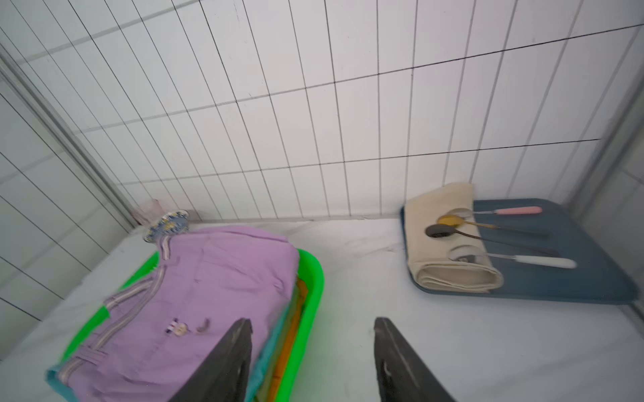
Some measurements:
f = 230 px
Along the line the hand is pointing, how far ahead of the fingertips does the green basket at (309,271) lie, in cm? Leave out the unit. 21.3
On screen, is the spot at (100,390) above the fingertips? no
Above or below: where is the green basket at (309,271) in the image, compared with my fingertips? above
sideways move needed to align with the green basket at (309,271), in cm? 1.3 left
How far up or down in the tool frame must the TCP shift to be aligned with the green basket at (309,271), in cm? 16.6 down
